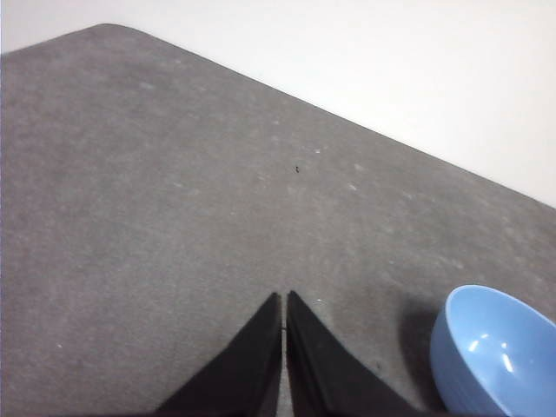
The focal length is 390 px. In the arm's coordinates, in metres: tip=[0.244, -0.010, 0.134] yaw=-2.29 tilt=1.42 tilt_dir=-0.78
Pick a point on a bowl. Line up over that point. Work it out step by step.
Bowl: pixel (494, 352)
Spot straight below the gripper: below the picture
Error right in the picture ≈ 0.217 m
Error up in the picture ≈ 0.124 m
Picture right, in the arm's axes = (cos(yaw), sin(yaw)) = (cos(-2.29), sin(-2.29)) = (-0.659, -0.752)
Picture up, in the arm's axes = (-sin(yaw), cos(yaw)) = (0.752, -0.659)
Move = error right × picture right + error up × picture up = 0.217 × (-0.659, -0.752) + 0.124 × (0.752, -0.659) = (-0.050, -0.245) m
Goal = tip + move = (0.244, -0.010) + (-0.050, -0.245) = (0.194, -0.255) m
Length of the move = √((-0.050)² + (-0.245)²) = 0.250 m
Already lined up (within 0.02 m)? 0.250 ≥ 0.02, so no
